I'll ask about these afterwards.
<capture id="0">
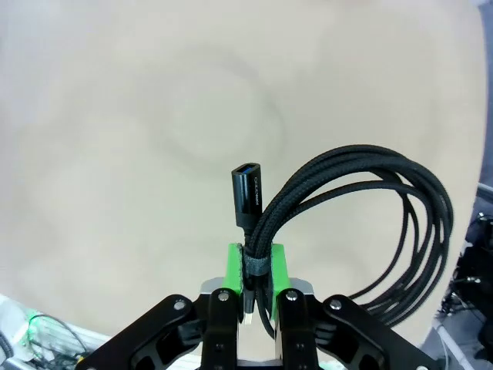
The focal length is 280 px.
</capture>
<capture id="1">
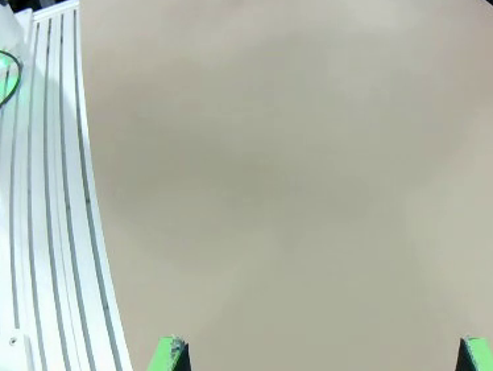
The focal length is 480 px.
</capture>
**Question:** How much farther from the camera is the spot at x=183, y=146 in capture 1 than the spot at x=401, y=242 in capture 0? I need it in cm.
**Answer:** 16.0

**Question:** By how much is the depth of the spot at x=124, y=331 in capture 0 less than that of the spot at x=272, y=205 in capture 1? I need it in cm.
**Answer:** 33.9

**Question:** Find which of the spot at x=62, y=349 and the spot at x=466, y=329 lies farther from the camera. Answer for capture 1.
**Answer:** spot at x=62, y=349

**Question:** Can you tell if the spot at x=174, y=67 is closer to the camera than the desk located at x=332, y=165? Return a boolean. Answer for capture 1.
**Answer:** False

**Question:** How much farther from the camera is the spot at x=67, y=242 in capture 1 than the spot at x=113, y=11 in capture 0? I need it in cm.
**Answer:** 33.0

